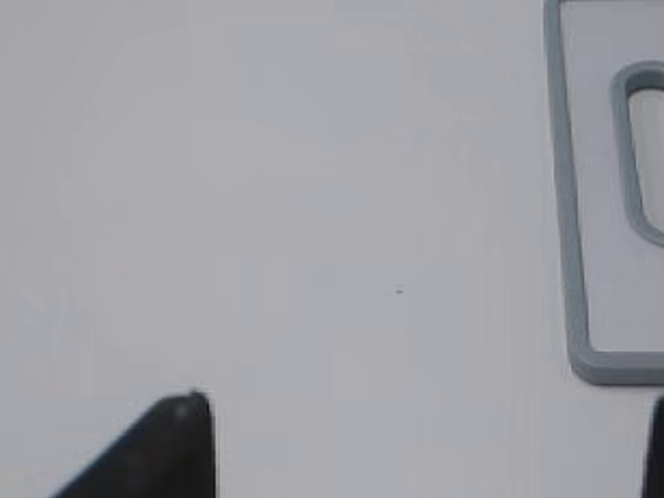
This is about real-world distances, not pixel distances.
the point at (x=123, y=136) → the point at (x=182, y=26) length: 0.081 meters.
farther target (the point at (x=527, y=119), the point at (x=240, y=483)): The point at (x=527, y=119).
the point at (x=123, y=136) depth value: 0.510 meters.
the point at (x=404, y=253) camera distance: 0.444 meters.
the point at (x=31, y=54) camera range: 0.558 meters.
